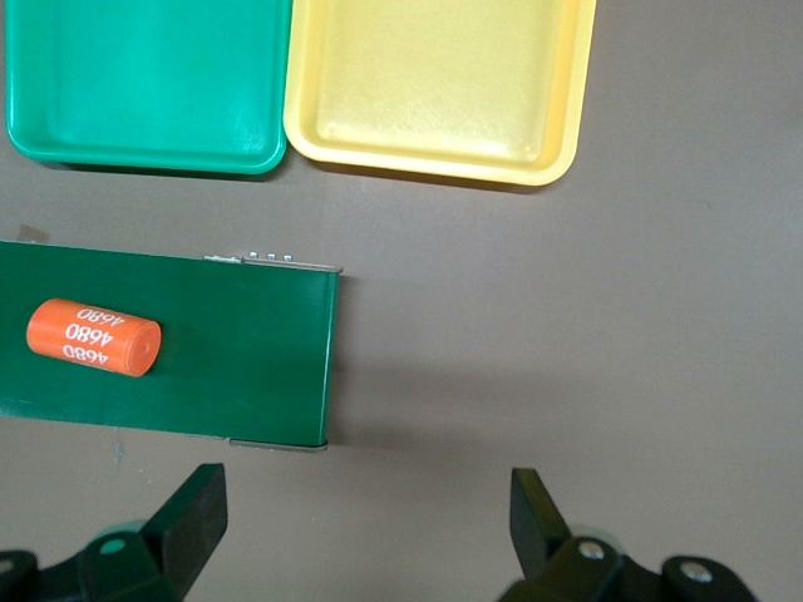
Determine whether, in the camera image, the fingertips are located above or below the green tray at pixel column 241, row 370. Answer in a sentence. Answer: In the camera image, the fingertips are below the green tray at pixel column 241, row 370.
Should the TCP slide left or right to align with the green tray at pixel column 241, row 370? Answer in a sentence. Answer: The lateral correction needed for the green tray at pixel column 241, row 370 is to the left.
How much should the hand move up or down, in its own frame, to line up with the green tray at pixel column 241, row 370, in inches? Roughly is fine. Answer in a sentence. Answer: The gripper's vertical error to the green tray at pixel column 241, row 370, expressed in its own frame, is 1 inch down.
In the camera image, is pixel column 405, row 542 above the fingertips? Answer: No.
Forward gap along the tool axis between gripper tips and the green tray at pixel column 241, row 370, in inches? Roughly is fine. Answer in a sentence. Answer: Measured along the approach axis, the fingertips are short of the green tray at pixel column 241, row 370 by 10 inches.
